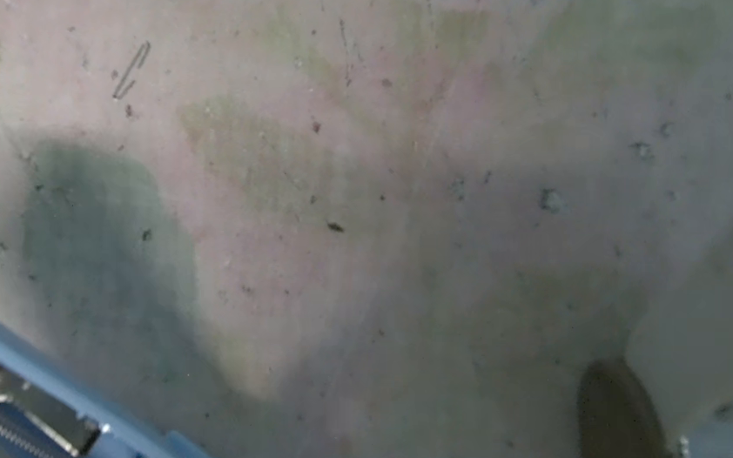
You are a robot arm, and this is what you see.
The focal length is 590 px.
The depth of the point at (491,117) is 11.9 centimetres.
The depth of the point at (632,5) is 12.2 centimetres.
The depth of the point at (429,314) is 11.8 centimetres.
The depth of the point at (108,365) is 11.2 centimetres.
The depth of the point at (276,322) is 11.5 centimetres.
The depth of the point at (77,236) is 11.1 centimetres.
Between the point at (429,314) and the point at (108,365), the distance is 6.4 centimetres.
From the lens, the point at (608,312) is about 12.1 centimetres away.
